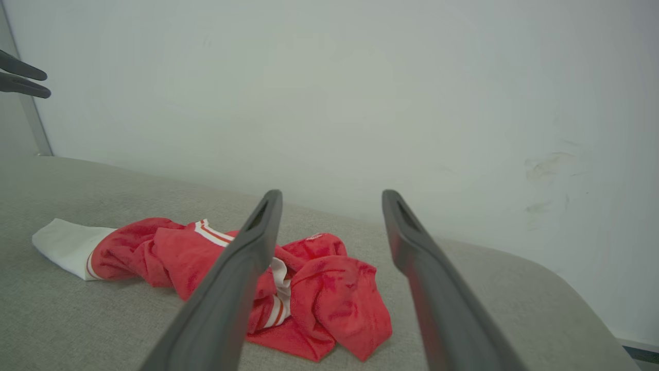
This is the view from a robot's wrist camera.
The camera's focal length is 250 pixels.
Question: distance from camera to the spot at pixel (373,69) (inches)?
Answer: 19 in

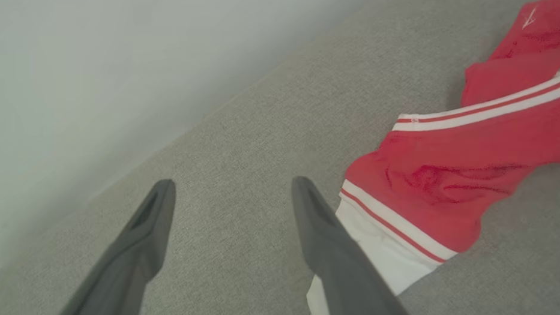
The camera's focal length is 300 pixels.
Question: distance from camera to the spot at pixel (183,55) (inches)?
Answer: 17 in

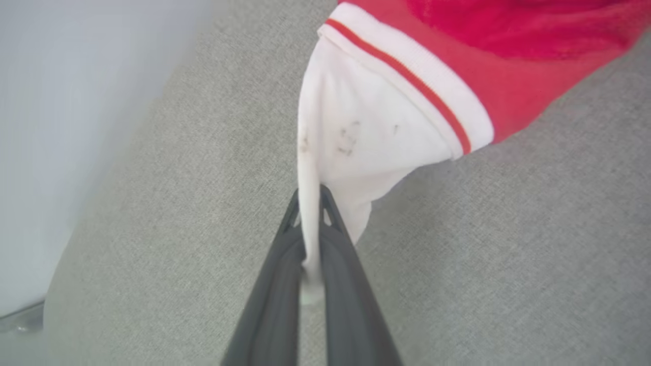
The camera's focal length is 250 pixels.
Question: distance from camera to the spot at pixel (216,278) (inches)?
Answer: 7 in

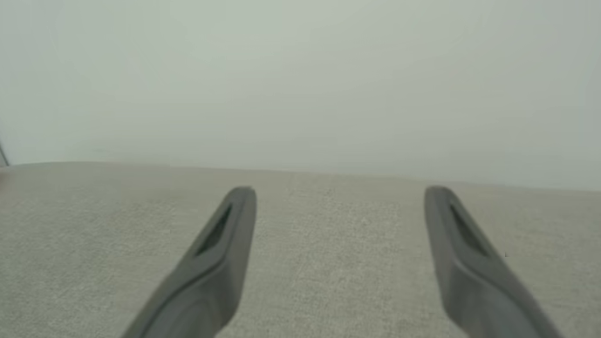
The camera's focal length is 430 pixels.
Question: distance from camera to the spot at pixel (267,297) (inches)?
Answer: 12 in

